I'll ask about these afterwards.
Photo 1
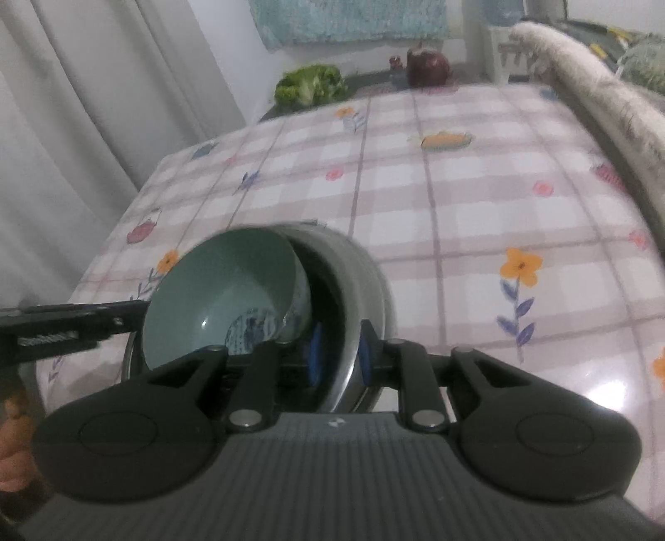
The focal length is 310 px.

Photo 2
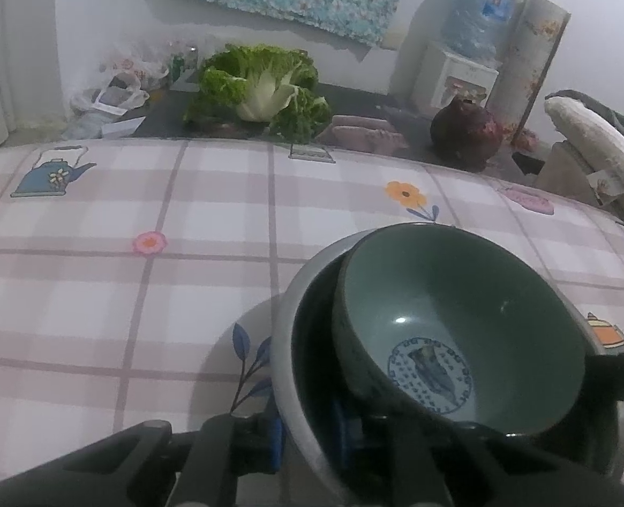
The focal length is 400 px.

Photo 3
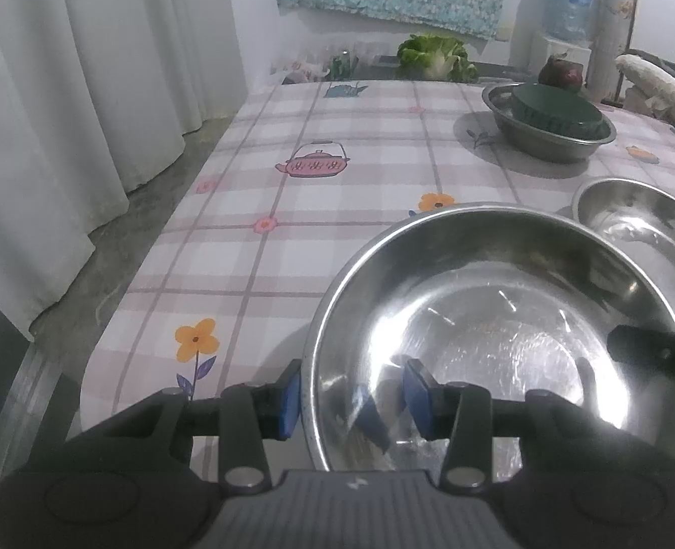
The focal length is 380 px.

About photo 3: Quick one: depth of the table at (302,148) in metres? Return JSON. {"answer_m": 0.400}
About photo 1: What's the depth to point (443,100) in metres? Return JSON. {"answer_m": 0.413}
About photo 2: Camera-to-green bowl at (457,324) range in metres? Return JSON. {"answer_m": 0.198}
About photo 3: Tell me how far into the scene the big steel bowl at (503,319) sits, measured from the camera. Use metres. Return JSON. {"answer_m": 0.181}
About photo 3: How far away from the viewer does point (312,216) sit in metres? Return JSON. {"answer_m": 0.315}
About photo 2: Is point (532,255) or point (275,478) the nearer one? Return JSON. {"answer": "point (275,478)"}
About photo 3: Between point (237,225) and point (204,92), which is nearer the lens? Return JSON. {"answer": "point (237,225)"}
